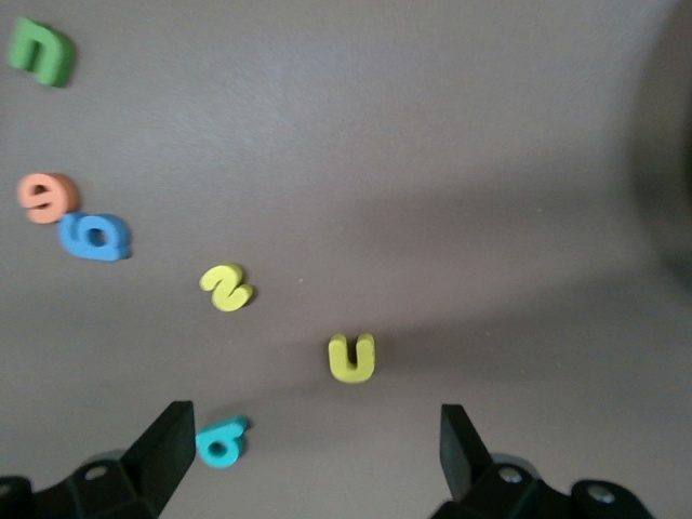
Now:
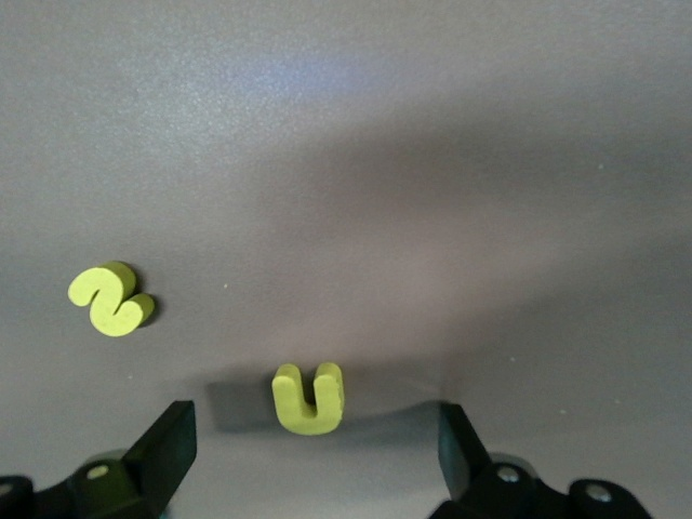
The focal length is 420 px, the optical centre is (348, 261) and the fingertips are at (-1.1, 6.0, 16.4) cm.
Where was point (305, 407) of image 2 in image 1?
[349, 363]
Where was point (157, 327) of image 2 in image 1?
[254, 305]
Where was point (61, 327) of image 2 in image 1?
[190, 305]
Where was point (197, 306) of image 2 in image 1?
[282, 293]
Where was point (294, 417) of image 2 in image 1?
[342, 370]
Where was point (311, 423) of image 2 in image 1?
[353, 374]
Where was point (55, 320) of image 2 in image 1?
[187, 300]
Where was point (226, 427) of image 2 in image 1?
[295, 376]
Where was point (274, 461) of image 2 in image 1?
[326, 401]
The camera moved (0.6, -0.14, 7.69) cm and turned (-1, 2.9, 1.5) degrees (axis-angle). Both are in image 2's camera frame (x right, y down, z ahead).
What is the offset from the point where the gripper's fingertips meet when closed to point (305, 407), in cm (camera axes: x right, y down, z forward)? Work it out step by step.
Same point in image 1: (349, 363)
Lens distortion: small
Corrected for the turn = (349, 363) rotated by (1, -2.9, -1.5) degrees = (330, 356)
Parallax in y = 356 - 407 = -51 px
Pixels from centre = 356 - 261 = 95 px
Depth = (focal length * move down - pixels from centre * move ahead) / parallax = (420 * (-0.14) - 95 * 7.69) / (-51) = (-58.8 - 730.55) / (-51) = -789.35 / (-51) = 15.5 cm
Right of the camera = (x - centre x) * depth / focal length = (305 - 348) * 15.5 / 420 = -1.6 cm
Down from the camera = (y - centre y) * depth / focal length = (407 - 261) * 15.5 / 420 = 5.4 cm
Offset = (right, down, depth) - fingertips = (-1.6, 5.4, 15.5) - (-1.1, 6.0, 16.4) = (-0.5, -0.6, -0.9) cm
Would closing now pinch that exact spot? yes
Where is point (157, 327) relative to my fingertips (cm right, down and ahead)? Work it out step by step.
Same point in image 1: (254, 305)
Lens distortion: small
Corrected for the turn = (254, 305) rotated by (1, -2.9, -1.5) degrees = (233, 301)
Parallax in x = 233 - 157 = 76 px
Pixels from centre = 233 - 348 = -115 px
Depth = (focal length * move right - pixels from centre * move ahead) / parallax = (420 * 0.6 - (-115) * 7.69) / 76 = (252 - (-884.35)) / 76 = 1136.35 / 76 = 15.0 cm
Right of the camera = (x - centre x) * depth / focal length = (157 - 348) * 15.0 / 420 = -6.8 cm
Down from the camera = (y - centre y) * depth / focal length = (327 - 261) * 15.0 / 420 = 2.4 cm
Offset = (right, down, depth) - fingertips = (-6.8, 2.4, 15.0) - (-1.1, 6.0, 16.4) = (-5.7, -3.6, -1.4) cm
Would closing now pinch that exact spot? no
